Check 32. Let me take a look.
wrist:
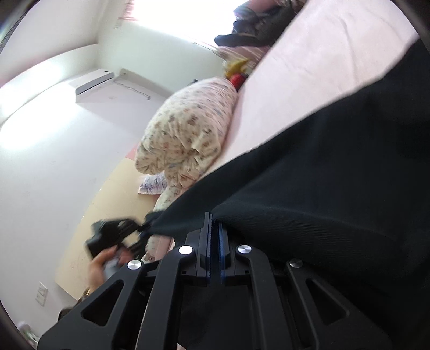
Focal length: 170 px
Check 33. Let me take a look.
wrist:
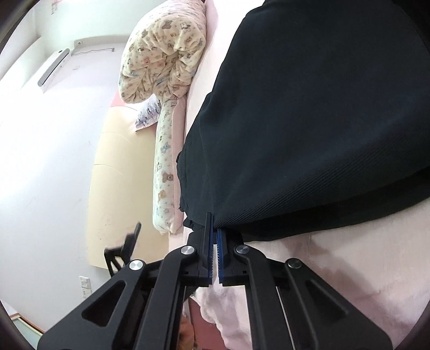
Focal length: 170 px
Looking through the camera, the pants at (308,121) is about 0.09m away.
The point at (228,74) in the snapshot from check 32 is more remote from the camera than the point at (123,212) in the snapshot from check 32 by 0.51m.
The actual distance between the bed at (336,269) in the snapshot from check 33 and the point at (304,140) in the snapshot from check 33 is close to 0.08m.
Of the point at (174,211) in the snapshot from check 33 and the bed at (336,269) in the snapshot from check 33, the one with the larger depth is the point at (174,211) in the snapshot from check 33.
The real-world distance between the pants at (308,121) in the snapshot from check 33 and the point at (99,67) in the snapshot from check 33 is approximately 2.28m.
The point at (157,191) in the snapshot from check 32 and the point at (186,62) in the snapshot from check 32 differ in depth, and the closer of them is the point at (157,191) in the snapshot from check 32.
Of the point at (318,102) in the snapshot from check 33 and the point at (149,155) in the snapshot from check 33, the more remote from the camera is the point at (149,155) in the snapshot from check 33.
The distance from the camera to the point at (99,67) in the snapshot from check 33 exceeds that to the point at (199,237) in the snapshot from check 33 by 1.21m.
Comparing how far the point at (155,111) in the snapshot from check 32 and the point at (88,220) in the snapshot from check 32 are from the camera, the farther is the point at (155,111) in the snapshot from check 32.
